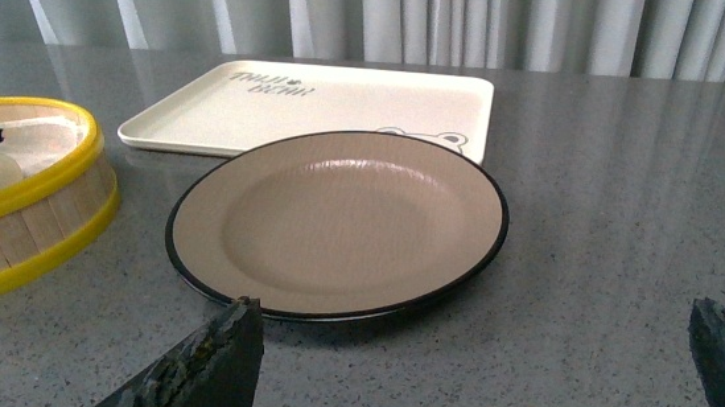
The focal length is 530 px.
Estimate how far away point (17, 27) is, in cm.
85.5
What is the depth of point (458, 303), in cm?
33.9
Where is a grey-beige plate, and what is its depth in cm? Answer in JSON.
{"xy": [333, 225], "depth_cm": 38.0}
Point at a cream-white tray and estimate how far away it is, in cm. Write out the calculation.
Pixel: (242, 106)
Opposite edges: (151, 106), (489, 114)
Span in pixels = √((489 - 151)² + (114 - 106)²) = 338 px
Physical span ≈ 38.5 cm
Depth = focal length × physical span / span in pixels = 530 × 38.5 / 338 = 60.4 cm
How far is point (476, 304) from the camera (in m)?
0.338
